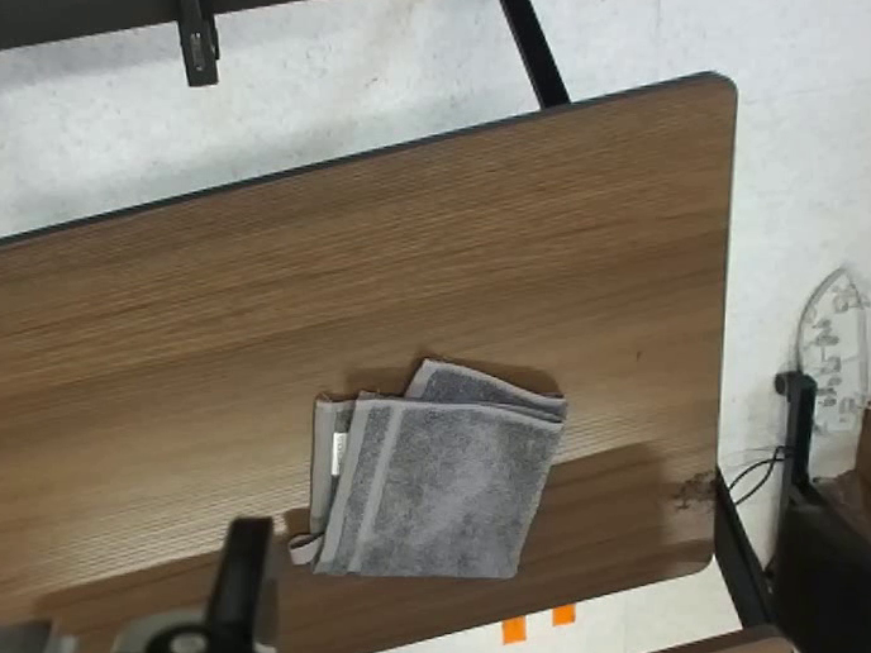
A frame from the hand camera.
<question>I'd like to know the width of the towel. Use meters.</question>
<answer>0.193 m</answer>
<question>Camera-to-brown tabletop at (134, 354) range, in meters?</question>
<answer>0.653 m</answer>
<question>Looking at this photo, what's the depth of the towel, in meters?</question>
<answer>0.758 m</answer>
